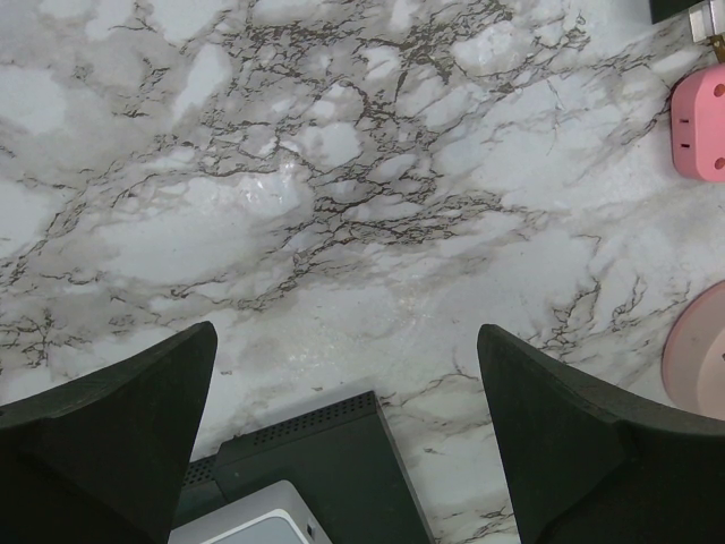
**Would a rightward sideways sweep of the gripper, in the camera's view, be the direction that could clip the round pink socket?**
yes

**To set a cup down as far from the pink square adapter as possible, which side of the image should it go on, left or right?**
left

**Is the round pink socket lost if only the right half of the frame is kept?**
no

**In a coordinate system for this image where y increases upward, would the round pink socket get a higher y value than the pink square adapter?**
no

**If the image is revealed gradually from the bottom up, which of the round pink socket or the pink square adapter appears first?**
the round pink socket

